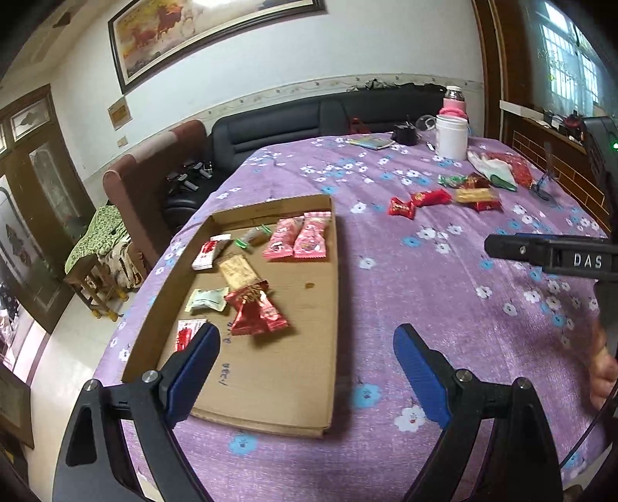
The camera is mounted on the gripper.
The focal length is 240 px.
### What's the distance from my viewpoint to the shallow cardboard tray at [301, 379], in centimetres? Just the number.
18.6

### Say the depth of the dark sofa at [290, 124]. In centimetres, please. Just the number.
139.6

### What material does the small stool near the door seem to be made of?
wood

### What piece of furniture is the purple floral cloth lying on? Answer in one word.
table

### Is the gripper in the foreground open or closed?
open

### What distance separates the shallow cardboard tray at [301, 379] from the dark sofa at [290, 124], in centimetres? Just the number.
157.6

